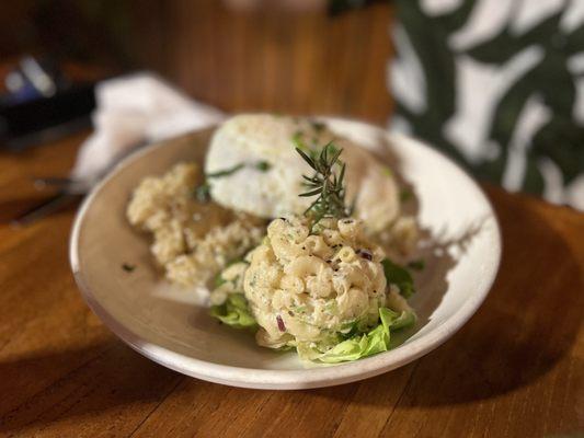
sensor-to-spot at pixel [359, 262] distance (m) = 0.417
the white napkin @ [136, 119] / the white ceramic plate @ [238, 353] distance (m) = 0.317
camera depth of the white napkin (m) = 0.692
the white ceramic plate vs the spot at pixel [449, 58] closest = white ceramic plate
